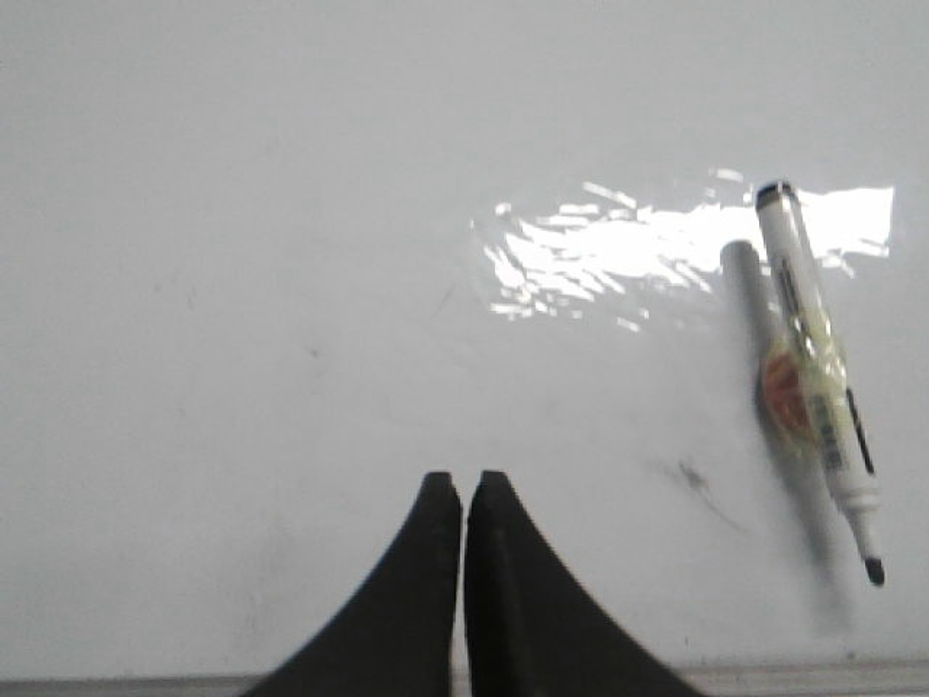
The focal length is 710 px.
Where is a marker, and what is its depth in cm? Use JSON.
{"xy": [831, 407], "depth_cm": 23.6}
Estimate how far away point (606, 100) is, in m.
0.310
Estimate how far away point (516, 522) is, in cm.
9.4
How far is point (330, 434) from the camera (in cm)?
25.7
